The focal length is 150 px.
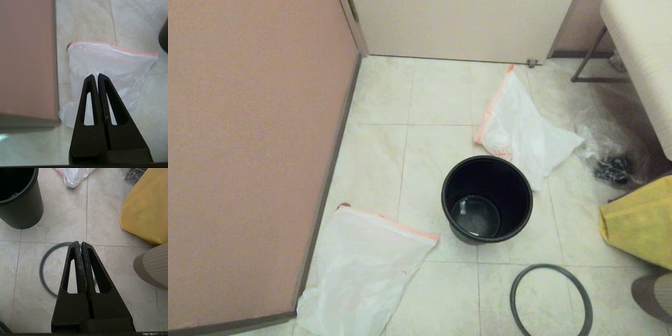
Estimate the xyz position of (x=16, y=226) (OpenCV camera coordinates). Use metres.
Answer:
(-0.300, -0.114, 0.638)

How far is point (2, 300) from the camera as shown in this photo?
0.60m

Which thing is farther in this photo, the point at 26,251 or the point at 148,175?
the point at 26,251

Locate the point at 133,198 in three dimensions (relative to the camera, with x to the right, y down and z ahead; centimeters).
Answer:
(19.3, -21.3, 61.8)

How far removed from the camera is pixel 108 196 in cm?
74.6

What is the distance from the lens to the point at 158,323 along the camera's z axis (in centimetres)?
64.3

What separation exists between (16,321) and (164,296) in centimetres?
63.2

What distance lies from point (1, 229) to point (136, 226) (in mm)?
602

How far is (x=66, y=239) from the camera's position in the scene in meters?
0.69

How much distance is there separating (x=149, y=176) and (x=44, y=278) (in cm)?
55.0

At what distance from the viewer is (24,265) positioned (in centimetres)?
64.1

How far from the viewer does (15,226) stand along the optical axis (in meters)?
0.64

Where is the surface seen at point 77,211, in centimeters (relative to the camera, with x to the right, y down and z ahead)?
(-3.7, -19.3, 71.6)

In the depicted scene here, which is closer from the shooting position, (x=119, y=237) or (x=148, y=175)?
(x=148, y=175)

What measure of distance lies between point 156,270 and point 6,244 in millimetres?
620

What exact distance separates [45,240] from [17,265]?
0.17 meters

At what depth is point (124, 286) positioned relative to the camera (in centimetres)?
66.8

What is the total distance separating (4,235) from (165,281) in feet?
2.25

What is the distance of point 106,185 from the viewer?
0.76m

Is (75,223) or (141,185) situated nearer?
(141,185)

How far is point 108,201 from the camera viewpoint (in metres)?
0.74
